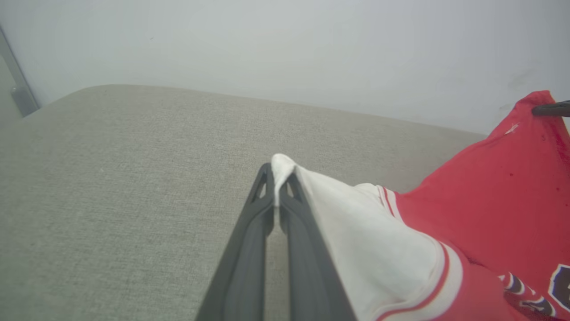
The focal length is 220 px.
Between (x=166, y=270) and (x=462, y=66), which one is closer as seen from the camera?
(x=166, y=270)

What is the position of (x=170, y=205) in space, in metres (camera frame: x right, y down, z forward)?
(-0.109, 0.050, 0.204)

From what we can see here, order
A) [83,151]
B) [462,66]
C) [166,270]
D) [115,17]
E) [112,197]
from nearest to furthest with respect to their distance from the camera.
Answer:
[166,270] → [112,197] → [83,151] → [115,17] → [462,66]

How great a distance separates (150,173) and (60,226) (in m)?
0.084

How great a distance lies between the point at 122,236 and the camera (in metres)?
0.176

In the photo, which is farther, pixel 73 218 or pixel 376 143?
pixel 376 143

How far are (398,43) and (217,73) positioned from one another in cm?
48.9

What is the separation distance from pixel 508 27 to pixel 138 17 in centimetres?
94.1

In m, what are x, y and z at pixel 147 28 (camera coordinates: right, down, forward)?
(-0.343, -0.311, 0.524)

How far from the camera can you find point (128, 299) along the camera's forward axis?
14.6 cm

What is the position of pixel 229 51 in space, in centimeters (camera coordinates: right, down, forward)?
(-14.6, -26.5, 55.9)

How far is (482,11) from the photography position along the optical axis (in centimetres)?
50.9

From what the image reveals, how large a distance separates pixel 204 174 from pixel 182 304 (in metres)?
0.124

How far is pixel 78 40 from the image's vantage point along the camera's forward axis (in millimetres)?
536

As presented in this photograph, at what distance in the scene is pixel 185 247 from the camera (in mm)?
178

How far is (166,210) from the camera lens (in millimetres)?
200

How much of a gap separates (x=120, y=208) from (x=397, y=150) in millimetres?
366

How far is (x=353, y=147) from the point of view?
0.328 meters

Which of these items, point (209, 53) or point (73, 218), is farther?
point (209, 53)

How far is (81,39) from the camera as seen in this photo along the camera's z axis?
0.533 m

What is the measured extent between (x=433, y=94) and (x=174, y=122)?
70.2 centimetres

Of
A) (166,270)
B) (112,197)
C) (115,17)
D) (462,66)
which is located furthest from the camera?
(462,66)

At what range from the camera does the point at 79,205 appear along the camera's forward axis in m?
0.191
